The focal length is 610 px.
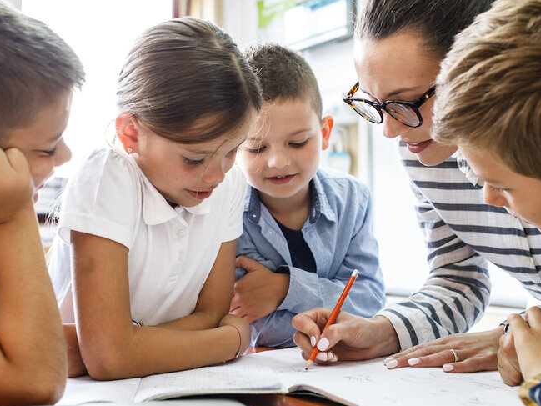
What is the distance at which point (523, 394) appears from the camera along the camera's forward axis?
0.63 meters

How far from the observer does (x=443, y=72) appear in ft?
2.64

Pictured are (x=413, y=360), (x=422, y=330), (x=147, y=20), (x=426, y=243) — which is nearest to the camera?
(x=413, y=360)

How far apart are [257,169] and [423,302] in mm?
428

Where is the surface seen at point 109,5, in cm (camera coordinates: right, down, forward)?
(-82, -100, 303)

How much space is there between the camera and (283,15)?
2949 millimetres

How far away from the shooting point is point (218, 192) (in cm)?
117

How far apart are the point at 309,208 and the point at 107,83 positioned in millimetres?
1836

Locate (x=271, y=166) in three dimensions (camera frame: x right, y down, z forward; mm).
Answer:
(1, -76, 1254)

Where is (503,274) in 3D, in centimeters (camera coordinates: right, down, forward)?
(74, 23, 198)

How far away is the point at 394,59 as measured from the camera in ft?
3.28

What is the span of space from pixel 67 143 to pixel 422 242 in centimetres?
166

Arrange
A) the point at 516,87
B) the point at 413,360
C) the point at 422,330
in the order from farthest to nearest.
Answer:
1. the point at 422,330
2. the point at 413,360
3. the point at 516,87

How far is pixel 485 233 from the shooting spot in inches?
45.6

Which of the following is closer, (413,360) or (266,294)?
(413,360)

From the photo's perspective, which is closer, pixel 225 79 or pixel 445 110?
pixel 445 110

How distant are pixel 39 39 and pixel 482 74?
0.56 meters

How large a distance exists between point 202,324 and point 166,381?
245 mm

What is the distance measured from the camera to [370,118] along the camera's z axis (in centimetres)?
118

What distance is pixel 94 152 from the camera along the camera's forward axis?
1007mm

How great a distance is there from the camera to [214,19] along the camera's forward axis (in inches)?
127

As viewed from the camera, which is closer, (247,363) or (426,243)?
(247,363)

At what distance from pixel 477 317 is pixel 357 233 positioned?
347 mm
